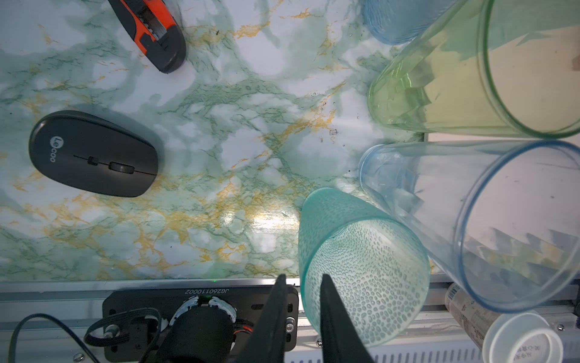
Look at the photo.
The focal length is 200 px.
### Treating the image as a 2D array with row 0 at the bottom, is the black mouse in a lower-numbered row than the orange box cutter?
Yes.

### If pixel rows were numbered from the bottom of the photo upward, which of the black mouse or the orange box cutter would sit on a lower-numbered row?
The black mouse.

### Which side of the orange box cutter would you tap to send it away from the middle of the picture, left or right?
Right.

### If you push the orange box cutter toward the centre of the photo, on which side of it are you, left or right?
Left.

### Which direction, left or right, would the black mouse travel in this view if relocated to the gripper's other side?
Right.

